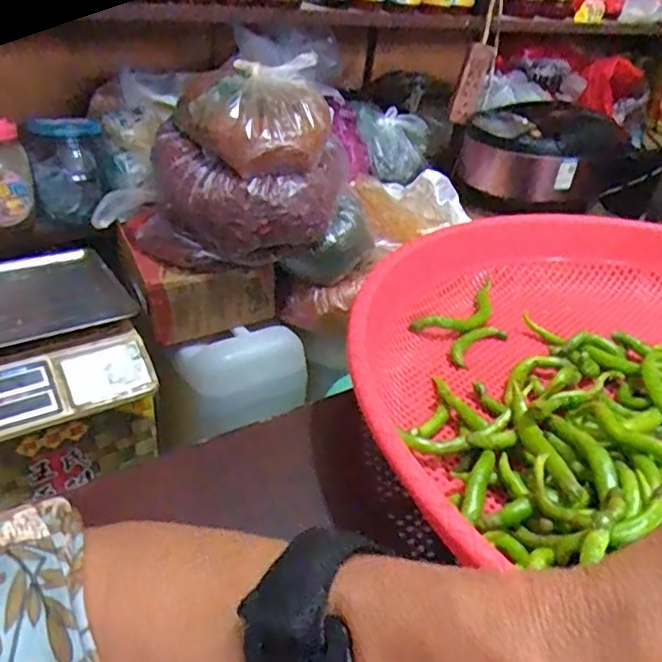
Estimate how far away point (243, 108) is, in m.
0.946
